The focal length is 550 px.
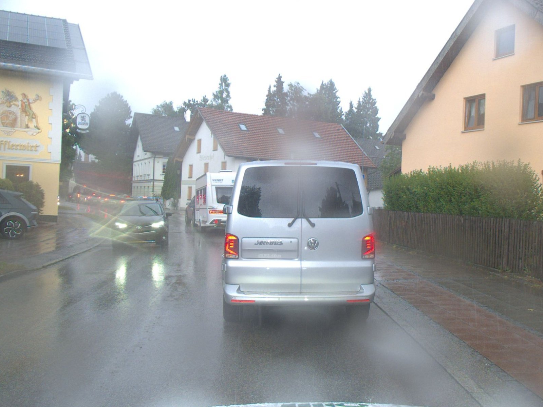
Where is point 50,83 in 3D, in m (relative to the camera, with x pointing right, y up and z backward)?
(-10.43, 5.40, -26.37)

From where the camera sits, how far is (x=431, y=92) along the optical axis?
2134 cm

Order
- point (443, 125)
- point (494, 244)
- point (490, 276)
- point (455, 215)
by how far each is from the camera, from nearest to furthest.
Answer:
point (490, 276), point (494, 244), point (455, 215), point (443, 125)

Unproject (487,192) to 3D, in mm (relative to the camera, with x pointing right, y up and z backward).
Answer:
(4714, 225, -11747)

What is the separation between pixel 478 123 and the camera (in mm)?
23380

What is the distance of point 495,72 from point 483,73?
0.57 m

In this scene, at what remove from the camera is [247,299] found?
6.14m

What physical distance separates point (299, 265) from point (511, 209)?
6376mm

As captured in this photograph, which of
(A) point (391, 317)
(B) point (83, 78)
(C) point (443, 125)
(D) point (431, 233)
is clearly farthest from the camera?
(B) point (83, 78)

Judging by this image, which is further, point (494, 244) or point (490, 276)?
point (494, 244)

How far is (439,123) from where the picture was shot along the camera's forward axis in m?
21.0

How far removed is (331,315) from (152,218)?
12686 millimetres

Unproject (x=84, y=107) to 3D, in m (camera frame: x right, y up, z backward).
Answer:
(-9.13, 4.50, -27.25)

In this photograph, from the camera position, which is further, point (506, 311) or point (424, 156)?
point (424, 156)

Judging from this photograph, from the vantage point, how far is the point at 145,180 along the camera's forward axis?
7450 centimetres

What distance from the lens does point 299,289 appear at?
6198mm

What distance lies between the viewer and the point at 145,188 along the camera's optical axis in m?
74.8

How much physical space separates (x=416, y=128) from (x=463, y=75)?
308 centimetres

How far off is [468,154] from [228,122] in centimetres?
3361

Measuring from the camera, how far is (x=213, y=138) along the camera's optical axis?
50.5 meters

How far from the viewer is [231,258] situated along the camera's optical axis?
244 inches

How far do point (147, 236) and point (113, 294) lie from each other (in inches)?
361
